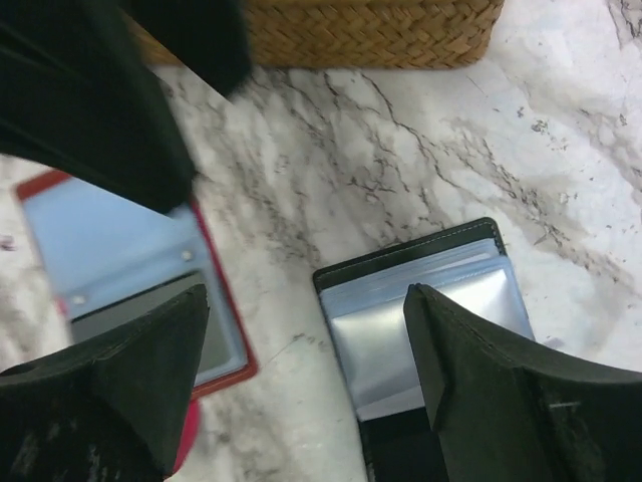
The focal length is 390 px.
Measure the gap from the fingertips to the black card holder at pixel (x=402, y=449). About 107mm.
